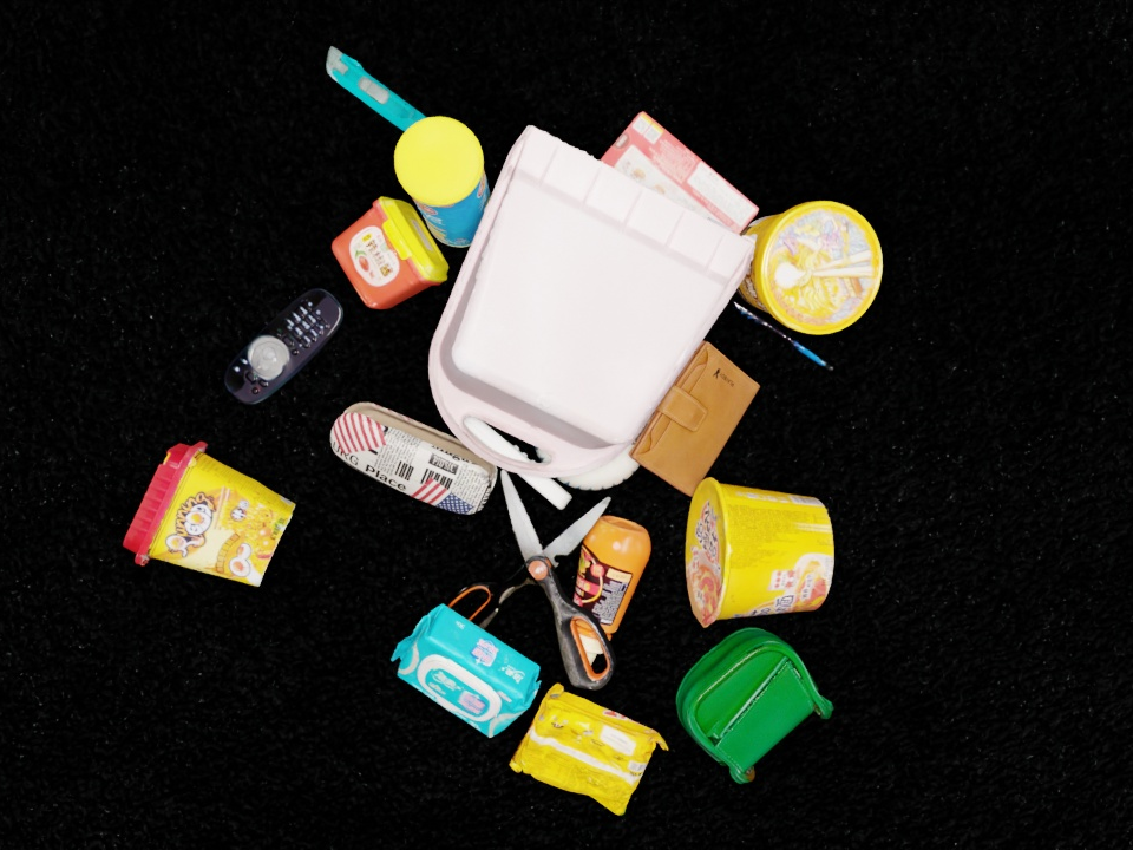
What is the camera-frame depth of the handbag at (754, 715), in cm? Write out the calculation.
Edges: (695, 742), (799, 656)
Actual size parallel to the image plane ≈ 13.1 cm
Size in the image = √((799 − 695)² + (742 − 656)²) = 135 px
Focal length ≈ 1080 px
Depth = focal length × actual size ÷ size in the image = 1080 × 13.1 ÷ 135 = 104.8 cm
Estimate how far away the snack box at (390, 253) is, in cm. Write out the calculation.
Edges: (375, 200), (427, 288)
Actual size parallel to the image plane ≈ 9.8 cm
Size in the image = √((427 − 375)² + (288 − 200)²) = 102 px
Depth = focal length × actual size ÷ size in the image = 1080 × 9.8 ÷ 102 = 103.8 cm
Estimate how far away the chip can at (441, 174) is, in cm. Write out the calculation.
Edges: (444, 116), (444, 244)
Actual size parallel to the image plane ≈ 11.5 cm
Size in the image = 244 − 116 = 128 px
Depth = focal length × actual size ÷ size in the image = 1080 × 11.5 ÷ 128 = 97.0 cm
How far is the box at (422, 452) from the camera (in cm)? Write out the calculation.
Edges: (334, 421), (491, 493)
Actual size parallel to the image plane ≈ 16.5 cm
Size in the image = √((491 − 334)² + (493 − 421)²) = 173 px
Depth = focal length × actual size ÷ size in the image = 1080 × 16.5 ÷ 173 = 103.0 cm
